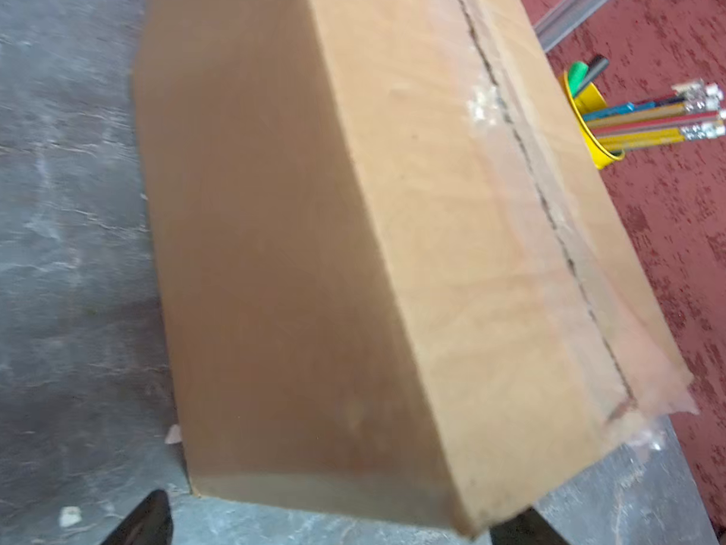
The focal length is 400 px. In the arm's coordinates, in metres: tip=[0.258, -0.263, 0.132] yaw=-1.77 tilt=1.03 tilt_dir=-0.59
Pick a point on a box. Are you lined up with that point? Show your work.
Box: pixel (352, 112)
Going straight down, the gripper lands at: (327, 512)
Gap right in the image ~ -0.023 m (measured in the arm's xy plane; from this camera angle, the point appears right of the landing spot)
Gap up in the image ~ 0.065 m
Image right, in the arm's axes = (cos(yaw), sin(yaw)) = (cos(-1.77), sin(-1.77)) = (-0.198, -0.980)
Image up, in the arm's axes = (-sin(yaw), cos(yaw)) = (0.980, -0.198)
Move = gap right * image right + gap up * image up = -0.023 * (-0.198, -0.980) + 0.065 * (0.980, -0.198) = (0.068, 0.010) m
Target = tip + move = (0.258, -0.263) + (0.068, 0.010) = (0.326, -0.253) m
Distance to move = sqrt(0.068**2 + 0.010**2) = 0.069 m
Lined up (within 0.02 m)? 0.069 >= 0.02, so no
